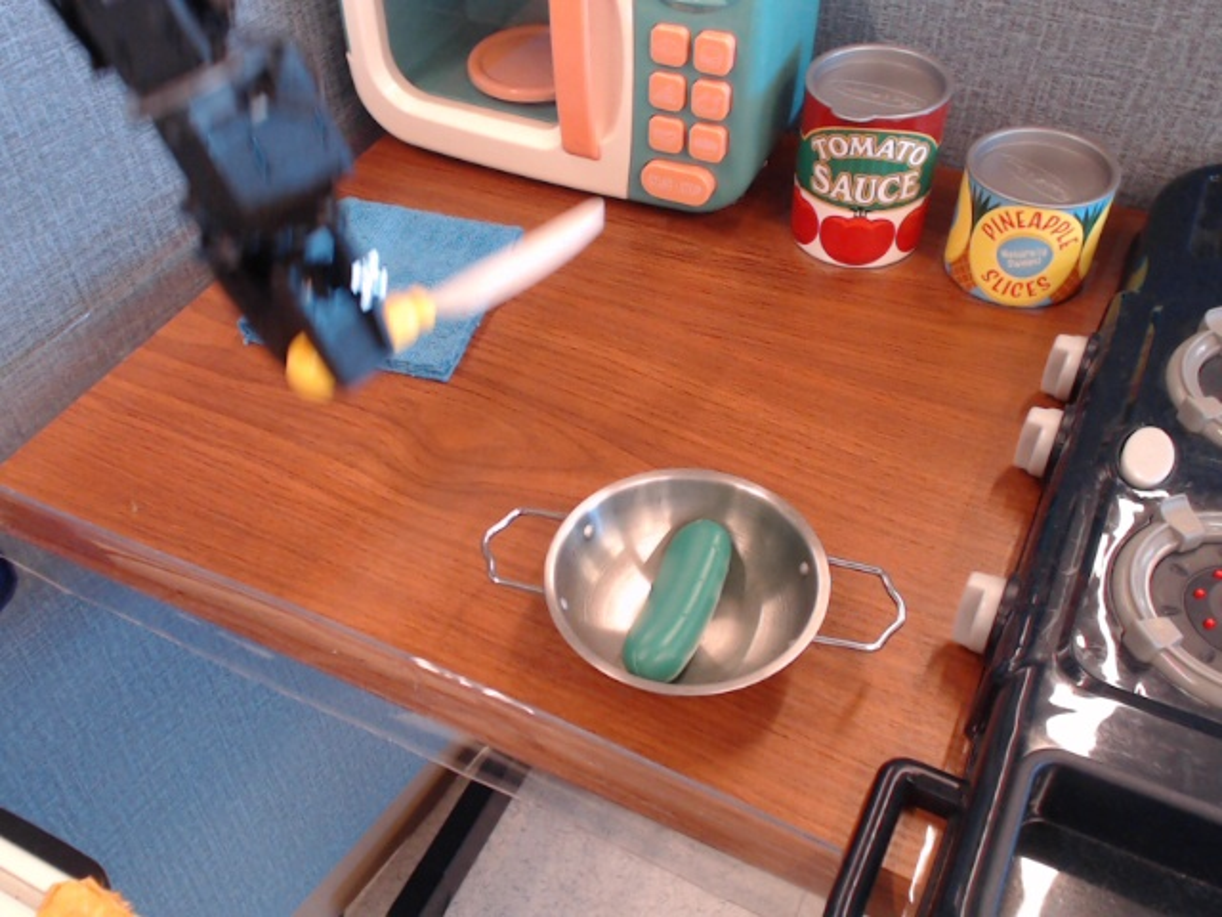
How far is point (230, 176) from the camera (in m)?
0.367
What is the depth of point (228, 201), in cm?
37.4
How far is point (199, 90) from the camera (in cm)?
35.0
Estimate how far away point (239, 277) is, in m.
0.408
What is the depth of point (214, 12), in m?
0.356
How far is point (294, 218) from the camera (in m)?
0.362
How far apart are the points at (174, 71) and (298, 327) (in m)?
0.103
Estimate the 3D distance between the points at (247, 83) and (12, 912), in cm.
24.4
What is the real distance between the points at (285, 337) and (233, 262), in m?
0.032
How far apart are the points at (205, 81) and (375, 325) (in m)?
0.095
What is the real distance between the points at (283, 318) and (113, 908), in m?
0.221
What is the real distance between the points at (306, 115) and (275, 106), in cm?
1.1
